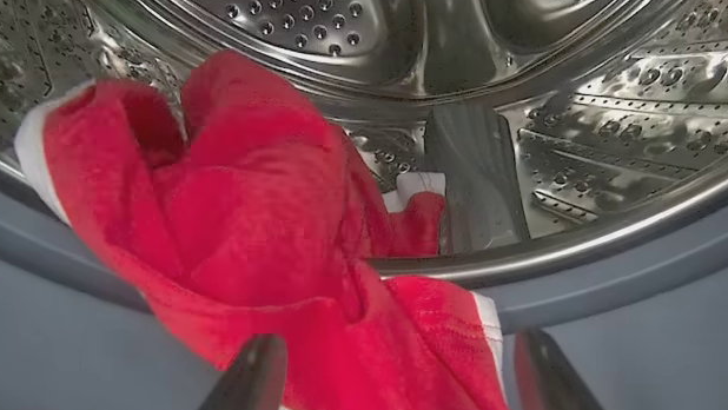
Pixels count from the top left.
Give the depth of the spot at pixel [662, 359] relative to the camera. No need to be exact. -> About 14cm.
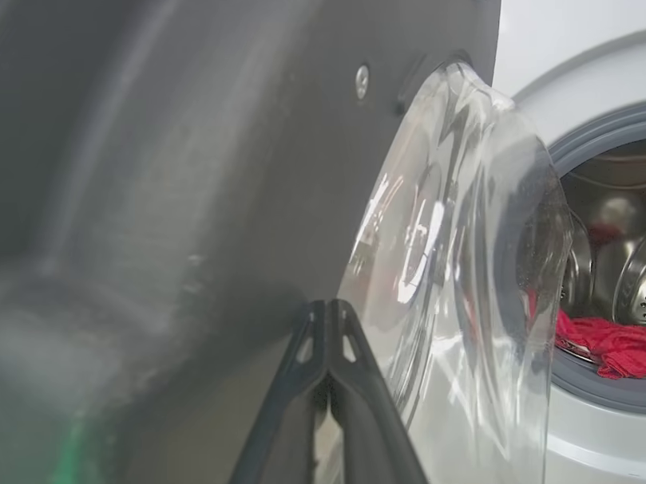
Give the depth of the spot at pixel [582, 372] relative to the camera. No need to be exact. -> About 45cm.
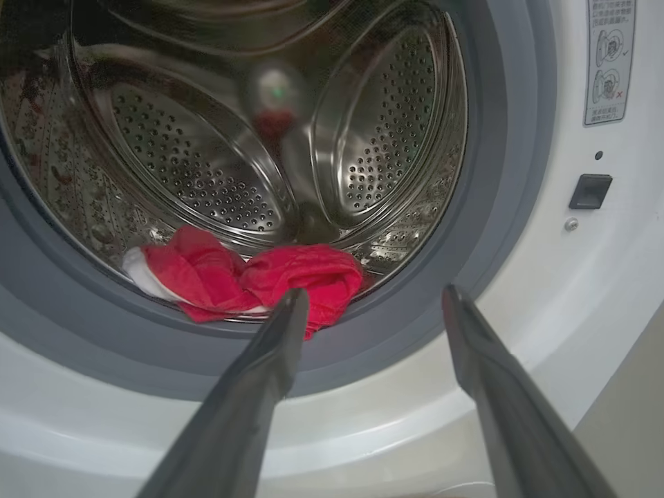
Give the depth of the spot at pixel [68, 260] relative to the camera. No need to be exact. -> About 25cm.
